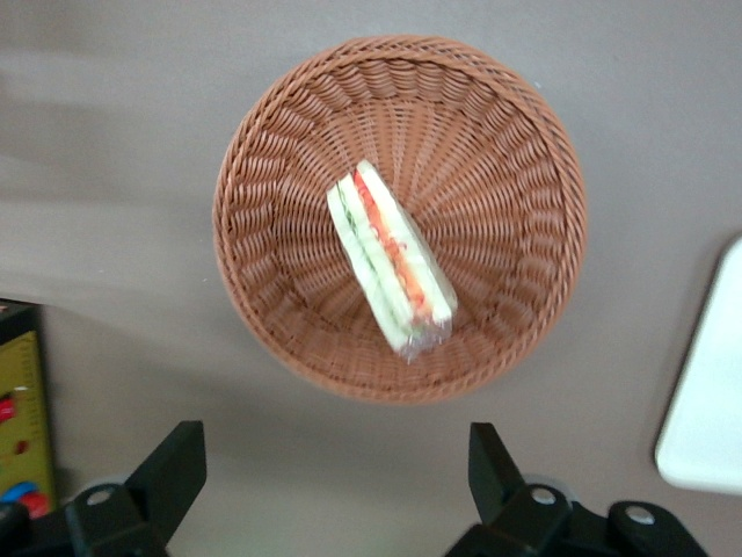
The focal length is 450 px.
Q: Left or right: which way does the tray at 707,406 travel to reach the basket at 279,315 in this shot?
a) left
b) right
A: a
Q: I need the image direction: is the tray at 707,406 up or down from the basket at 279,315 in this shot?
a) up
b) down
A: b
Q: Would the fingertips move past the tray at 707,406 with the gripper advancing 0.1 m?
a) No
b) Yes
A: a
